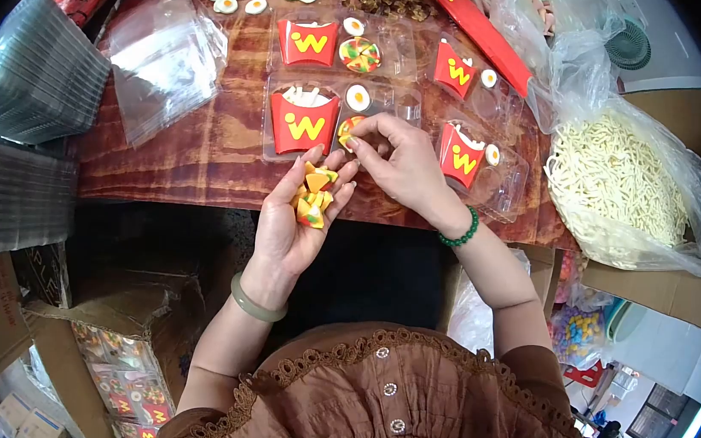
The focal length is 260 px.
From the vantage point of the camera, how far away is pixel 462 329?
2.087ft

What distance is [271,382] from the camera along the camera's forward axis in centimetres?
18.1

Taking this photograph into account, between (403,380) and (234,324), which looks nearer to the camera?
(403,380)

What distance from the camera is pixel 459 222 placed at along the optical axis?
0.264m

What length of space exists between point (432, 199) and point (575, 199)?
0.433 meters

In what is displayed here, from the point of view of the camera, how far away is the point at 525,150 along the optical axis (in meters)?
0.405

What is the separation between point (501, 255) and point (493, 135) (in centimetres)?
21.1

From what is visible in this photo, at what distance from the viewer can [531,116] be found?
1.338 ft

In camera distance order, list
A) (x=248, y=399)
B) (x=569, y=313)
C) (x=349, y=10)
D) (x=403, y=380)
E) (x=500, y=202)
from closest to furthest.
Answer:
1. (x=248, y=399)
2. (x=403, y=380)
3. (x=349, y=10)
4. (x=500, y=202)
5. (x=569, y=313)

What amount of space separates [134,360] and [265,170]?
0.529 meters

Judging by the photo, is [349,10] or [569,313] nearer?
[349,10]

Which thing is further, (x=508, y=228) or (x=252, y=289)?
(x=508, y=228)

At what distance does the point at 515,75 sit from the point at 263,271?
0.516 metres

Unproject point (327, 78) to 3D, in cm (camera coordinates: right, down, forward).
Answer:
(-2.9, -18.3, 30.4)

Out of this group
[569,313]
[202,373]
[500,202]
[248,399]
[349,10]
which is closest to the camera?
[248,399]

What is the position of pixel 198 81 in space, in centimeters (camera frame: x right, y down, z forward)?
(-19.7, -18.8, 26.9)

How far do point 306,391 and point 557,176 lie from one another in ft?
1.912

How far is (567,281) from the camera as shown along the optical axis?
0.990 m

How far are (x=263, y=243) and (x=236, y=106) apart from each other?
0.599 feet

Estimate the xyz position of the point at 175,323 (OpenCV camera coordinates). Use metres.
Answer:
(-0.286, 0.166, 0.332)

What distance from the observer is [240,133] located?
0.955ft

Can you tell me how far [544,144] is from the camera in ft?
1.395

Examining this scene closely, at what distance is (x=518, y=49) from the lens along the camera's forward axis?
1.162 ft
